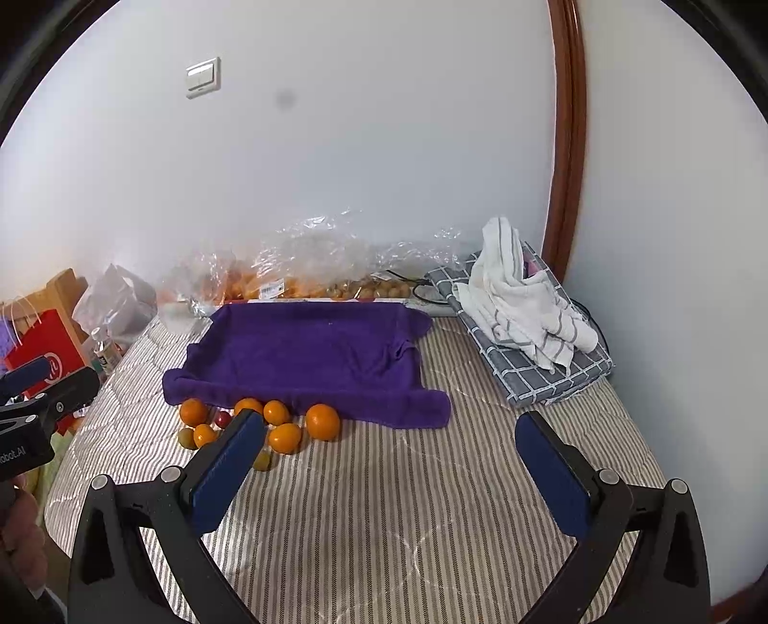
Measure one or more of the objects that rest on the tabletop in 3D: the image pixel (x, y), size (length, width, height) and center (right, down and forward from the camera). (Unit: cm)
orange fruit: [285, 438], [3.7, 2.7, 2.4], [-10.9, 14.4, 29.8] cm
orange fruit: [322, 422], [3.7, 2.9, 3.5], [-6.8, 12.9, 31.2] cm

